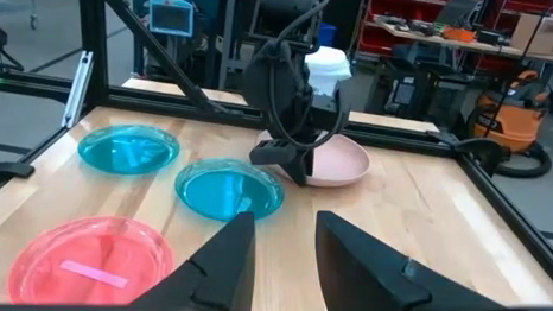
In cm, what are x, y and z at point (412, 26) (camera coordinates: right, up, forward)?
(103.0, 98.3, 301.4)

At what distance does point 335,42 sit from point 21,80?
344.7cm

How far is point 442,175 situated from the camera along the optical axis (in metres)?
0.70

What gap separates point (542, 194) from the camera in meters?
2.54

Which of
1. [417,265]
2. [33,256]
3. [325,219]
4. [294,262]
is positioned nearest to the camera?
[417,265]

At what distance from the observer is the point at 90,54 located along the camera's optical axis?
670mm

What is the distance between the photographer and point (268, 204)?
1.735 ft

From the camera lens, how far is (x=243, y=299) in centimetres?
7.5

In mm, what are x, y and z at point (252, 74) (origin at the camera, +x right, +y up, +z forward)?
(-29, 92, 436)

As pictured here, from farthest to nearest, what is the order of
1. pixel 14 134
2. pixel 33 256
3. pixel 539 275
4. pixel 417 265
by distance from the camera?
1. pixel 14 134
2. pixel 539 275
3. pixel 33 256
4. pixel 417 265

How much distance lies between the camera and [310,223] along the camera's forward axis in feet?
1.69

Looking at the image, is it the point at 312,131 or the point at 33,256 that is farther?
the point at 312,131

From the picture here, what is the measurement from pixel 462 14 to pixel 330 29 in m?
1.13

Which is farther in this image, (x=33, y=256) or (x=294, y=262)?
(x=294, y=262)

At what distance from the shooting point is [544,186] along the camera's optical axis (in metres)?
2.62

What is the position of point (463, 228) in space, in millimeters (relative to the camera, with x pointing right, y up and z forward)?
(266, -105, 566)

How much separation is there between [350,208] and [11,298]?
16.65 inches

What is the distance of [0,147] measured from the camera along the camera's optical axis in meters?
1.94

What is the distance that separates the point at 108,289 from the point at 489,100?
10.111 feet

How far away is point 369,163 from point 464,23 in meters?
3.36

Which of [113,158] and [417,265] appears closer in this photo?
[417,265]

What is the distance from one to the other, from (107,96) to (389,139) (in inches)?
22.08

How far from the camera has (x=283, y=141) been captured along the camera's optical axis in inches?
19.21
